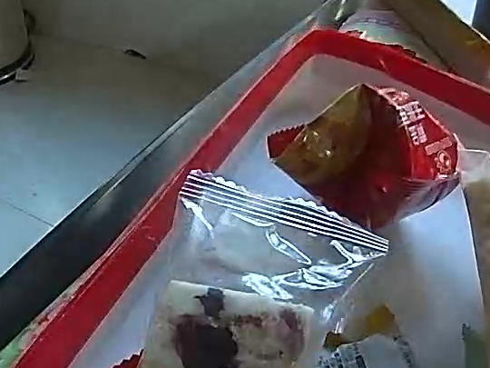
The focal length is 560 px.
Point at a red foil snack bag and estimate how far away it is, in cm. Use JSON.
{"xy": [375, 158], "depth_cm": 19.4}
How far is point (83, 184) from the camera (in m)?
1.469
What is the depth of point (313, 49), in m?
0.276
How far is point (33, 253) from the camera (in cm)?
27.0
